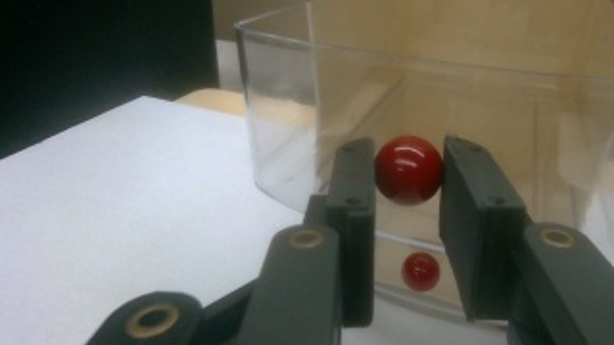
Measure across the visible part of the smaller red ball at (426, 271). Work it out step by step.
True span ≈ 1.7 cm
Opposite edges: (401, 271), (440, 271)
Apparent span = 440 - 401 = 39 px
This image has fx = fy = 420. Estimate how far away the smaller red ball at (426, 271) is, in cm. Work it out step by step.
Distance = focal length * true span / apparent span = 420 * 1.7 / 39 = 18.3 cm
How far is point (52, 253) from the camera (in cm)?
26.1
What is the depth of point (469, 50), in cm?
30.1
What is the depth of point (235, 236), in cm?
28.2
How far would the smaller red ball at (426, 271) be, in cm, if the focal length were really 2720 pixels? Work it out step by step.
Distance = focal length * true span / apparent span = 2720 * 1.7 / 39 = 118.6 cm
